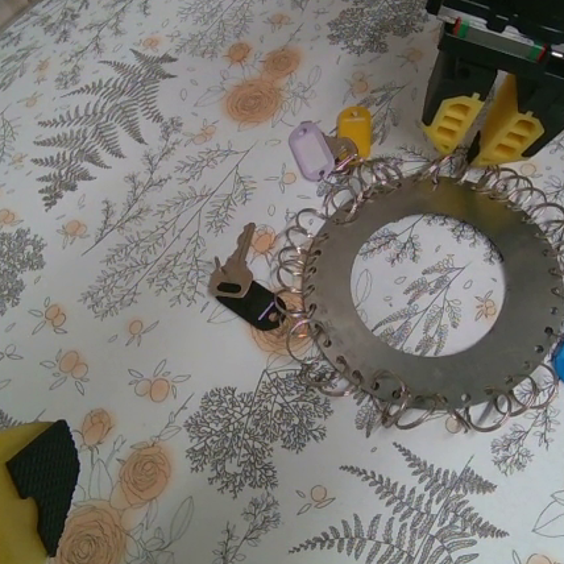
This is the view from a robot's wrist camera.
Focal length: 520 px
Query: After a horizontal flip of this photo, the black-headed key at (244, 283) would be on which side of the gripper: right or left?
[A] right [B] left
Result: A
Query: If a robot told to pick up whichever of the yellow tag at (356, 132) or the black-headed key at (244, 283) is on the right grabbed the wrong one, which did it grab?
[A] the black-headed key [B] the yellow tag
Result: A
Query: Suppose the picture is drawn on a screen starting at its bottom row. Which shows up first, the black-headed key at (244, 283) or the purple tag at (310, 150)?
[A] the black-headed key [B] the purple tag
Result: A
